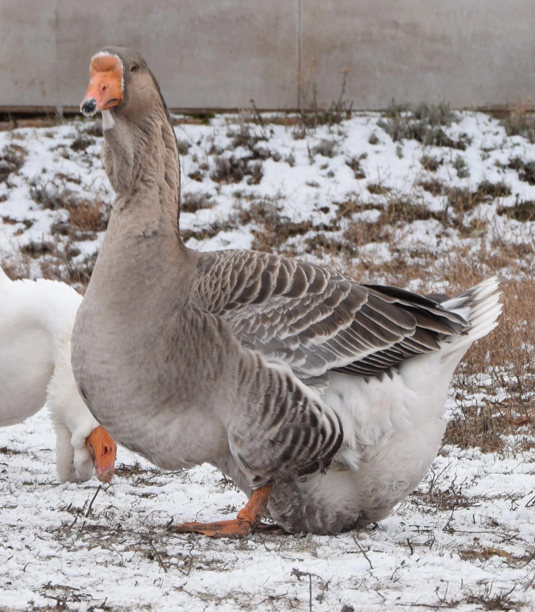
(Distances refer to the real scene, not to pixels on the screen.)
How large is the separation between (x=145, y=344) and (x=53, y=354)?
1.58 metres

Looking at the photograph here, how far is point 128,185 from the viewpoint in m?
3.72

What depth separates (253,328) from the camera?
344 centimetres

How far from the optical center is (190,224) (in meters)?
11.3

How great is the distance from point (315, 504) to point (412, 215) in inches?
324

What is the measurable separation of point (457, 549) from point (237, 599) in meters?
1.10

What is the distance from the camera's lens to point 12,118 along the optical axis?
520 inches

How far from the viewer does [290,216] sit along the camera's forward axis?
37.6 ft

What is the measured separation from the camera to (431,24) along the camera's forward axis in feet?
43.7

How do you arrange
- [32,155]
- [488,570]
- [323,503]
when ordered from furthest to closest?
[32,155], [323,503], [488,570]

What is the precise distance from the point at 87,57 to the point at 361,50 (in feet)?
14.7

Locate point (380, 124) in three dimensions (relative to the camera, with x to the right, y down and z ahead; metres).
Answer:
(1.85, -2.98, 13.10)

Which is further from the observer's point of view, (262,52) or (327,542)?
(262,52)

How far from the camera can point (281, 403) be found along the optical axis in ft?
11.1

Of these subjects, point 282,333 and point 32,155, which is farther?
point 32,155

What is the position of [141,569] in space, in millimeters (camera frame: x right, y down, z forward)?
(-482, 1010, 3070)

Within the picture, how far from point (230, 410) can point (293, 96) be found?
423 inches

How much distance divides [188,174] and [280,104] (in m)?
2.18

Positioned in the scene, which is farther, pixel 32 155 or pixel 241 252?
pixel 32 155

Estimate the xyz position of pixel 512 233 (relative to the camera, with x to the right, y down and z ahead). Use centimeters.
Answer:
(330, -98, 1080)

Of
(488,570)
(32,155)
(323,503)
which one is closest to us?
(488,570)

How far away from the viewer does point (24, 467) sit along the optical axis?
5082 millimetres

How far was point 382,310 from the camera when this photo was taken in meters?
3.83
